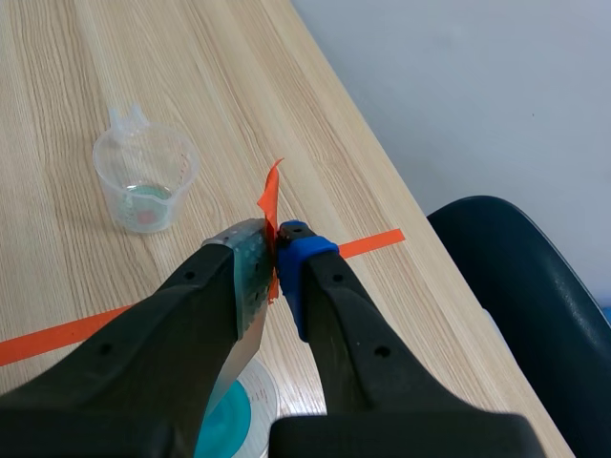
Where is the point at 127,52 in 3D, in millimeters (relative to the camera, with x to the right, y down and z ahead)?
(-262, -248, 526)

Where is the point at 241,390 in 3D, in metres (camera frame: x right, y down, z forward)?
(-0.063, 0.148, 0.335)

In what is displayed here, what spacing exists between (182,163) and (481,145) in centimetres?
91.2

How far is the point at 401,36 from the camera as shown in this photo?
848 mm

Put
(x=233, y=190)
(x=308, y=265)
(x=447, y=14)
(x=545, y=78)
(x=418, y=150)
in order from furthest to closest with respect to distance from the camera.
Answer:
1. (x=418, y=150)
2. (x=545, y=78)
3. (x=447, y=14)
4. (x=233, y=190)
5. (x=308, y=265)

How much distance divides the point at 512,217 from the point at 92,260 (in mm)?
546

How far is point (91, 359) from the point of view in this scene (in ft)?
0.199

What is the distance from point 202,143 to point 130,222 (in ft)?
0.526

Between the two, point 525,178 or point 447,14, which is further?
point 525,178

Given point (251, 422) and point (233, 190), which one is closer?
point (251, 422)

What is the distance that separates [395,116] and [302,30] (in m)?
0.401

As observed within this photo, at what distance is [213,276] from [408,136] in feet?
3.462

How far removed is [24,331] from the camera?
0.318 m

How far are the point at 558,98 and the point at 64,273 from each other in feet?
3.493

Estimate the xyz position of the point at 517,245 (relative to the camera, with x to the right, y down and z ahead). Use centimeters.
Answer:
(29.9, 2.7, 53.6)

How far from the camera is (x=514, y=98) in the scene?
0.919 metres

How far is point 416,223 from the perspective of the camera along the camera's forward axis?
1.846 feet

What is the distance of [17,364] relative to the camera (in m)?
0.305

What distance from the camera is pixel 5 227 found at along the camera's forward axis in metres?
0.355

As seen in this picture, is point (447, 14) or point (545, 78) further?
point (545, 78)

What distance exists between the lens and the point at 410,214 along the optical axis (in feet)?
1.866

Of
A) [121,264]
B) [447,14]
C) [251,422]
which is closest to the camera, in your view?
[251,422]

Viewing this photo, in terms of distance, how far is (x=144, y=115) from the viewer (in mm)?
481
